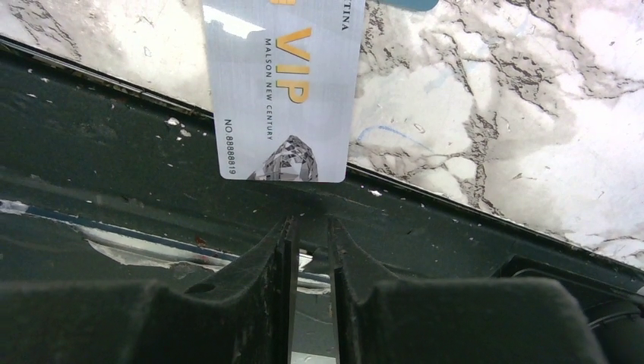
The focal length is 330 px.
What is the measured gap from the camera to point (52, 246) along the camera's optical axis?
14.8 centimetres

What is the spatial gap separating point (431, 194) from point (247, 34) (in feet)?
0.354

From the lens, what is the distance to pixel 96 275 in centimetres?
15.9

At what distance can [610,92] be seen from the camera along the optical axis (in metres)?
0.142

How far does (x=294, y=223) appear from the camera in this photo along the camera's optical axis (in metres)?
0.139

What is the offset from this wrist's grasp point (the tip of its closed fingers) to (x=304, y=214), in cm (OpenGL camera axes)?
(-0.4, 0.4, -0.8)

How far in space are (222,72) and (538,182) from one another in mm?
155

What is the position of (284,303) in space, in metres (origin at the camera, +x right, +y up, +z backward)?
(-0.012, -0.037, -0.102)

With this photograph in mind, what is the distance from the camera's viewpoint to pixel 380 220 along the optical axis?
16.4 centimetres

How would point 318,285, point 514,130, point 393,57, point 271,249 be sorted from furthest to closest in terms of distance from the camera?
1. point 318,285
2. point 514,130
3. point 393,57
4. point 271,249

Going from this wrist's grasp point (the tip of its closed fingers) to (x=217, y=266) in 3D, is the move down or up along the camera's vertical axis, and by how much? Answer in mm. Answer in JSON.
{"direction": "down", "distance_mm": 22}

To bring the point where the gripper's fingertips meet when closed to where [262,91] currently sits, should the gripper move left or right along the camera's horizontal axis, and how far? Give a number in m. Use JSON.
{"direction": "left", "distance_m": 0.018}

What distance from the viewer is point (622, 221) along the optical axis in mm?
183

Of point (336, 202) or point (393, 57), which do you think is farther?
point (336, 202)

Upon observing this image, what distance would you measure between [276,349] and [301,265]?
0.086 m

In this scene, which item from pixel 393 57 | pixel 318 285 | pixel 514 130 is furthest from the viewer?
pixel 318 285

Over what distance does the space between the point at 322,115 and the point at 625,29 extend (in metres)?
0.124

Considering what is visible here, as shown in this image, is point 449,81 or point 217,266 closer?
point 449,81

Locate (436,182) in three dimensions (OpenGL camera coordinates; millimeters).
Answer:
(53, 1, -155)

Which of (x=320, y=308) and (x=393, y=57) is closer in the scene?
(x=393, y=57)

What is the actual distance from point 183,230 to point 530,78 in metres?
0.166

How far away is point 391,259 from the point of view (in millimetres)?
177

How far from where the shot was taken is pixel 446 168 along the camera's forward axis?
152 mm

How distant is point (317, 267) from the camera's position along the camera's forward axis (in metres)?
0.175

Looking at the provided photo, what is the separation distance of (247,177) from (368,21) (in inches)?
3.11

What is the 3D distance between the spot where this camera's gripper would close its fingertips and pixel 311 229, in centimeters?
1.3

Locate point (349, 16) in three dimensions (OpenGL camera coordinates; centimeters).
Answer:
(0.9, 5.9, -11.6)
